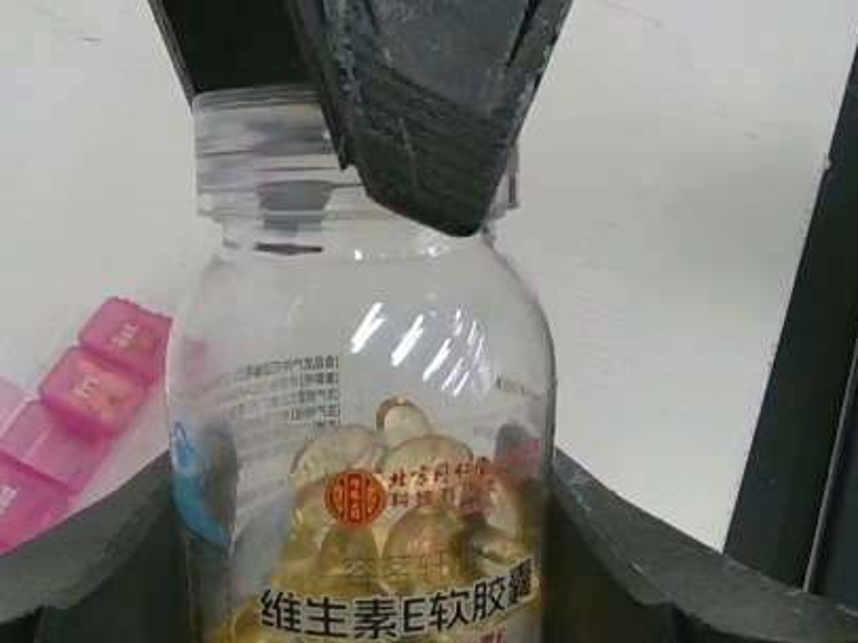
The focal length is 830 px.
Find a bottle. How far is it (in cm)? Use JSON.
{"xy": [360, 369], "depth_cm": 9.0}
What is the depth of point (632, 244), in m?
0.41
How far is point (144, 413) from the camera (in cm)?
36.1
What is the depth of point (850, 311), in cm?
39.1
